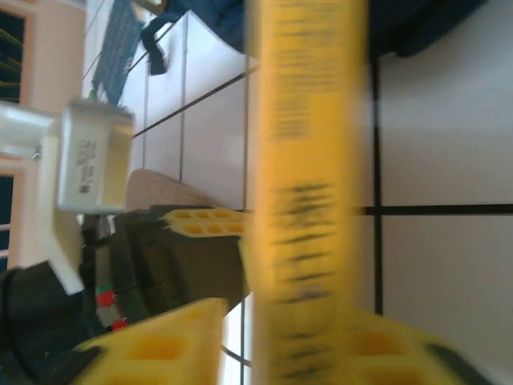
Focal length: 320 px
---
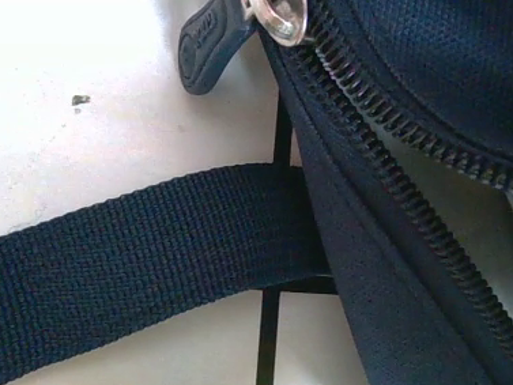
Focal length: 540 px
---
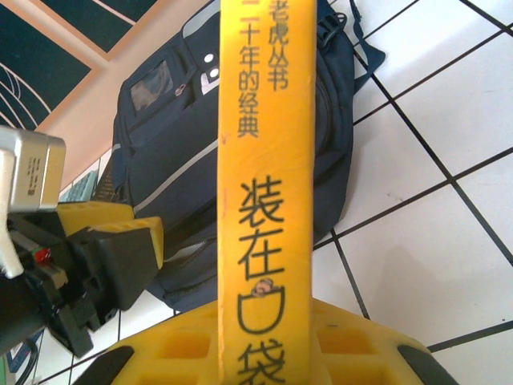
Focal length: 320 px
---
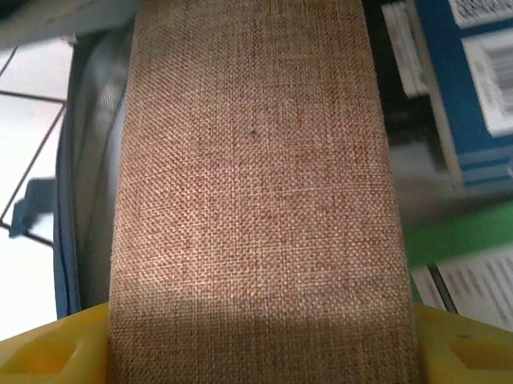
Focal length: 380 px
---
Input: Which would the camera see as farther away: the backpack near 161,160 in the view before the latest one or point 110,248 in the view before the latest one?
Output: The backpack near 161,160 in the view before the latest one
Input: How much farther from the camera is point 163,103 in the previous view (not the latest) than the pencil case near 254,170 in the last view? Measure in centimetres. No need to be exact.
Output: 38 centimeters
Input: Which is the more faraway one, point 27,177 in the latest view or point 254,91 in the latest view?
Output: Point 27,177 in the latest view
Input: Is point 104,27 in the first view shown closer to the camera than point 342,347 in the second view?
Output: Nope
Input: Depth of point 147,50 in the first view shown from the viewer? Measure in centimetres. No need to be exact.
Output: About 35 centimeters
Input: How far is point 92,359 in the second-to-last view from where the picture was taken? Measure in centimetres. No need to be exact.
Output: About 40 centimeters
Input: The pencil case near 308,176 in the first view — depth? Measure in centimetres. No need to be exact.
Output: About 5 centimeters
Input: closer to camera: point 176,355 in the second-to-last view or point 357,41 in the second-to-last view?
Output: Point 176,355 in the second-to-last view
